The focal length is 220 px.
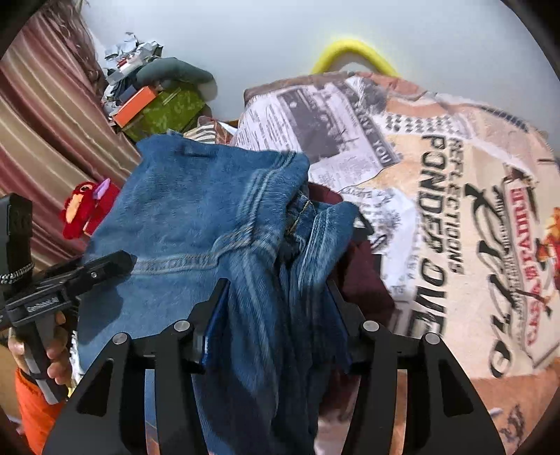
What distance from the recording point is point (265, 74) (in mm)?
991

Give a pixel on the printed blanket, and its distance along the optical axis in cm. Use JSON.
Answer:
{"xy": [454, 210], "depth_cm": 20.9}

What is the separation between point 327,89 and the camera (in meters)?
0.31

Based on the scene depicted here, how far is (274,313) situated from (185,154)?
147mm

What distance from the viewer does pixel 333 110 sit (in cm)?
29.8

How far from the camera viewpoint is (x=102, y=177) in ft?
3.74

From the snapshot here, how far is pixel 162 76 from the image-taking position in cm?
87.5

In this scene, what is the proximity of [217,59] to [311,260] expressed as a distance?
4.513ft

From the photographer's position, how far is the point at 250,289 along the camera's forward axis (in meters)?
0.10

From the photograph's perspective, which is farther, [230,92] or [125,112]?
[230,92]

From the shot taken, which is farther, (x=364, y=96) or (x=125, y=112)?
(x=125, y=112)

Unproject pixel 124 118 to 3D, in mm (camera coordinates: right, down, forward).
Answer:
(-840, -637, 874)

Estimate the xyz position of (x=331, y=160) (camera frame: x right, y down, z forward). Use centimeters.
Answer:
(8.1, -9.9, 28.0)

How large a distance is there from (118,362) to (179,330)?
0.093ft

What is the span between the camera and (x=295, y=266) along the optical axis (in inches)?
4.51

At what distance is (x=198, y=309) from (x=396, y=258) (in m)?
0.19

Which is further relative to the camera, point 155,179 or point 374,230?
point 374,230

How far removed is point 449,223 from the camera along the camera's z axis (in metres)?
0.20
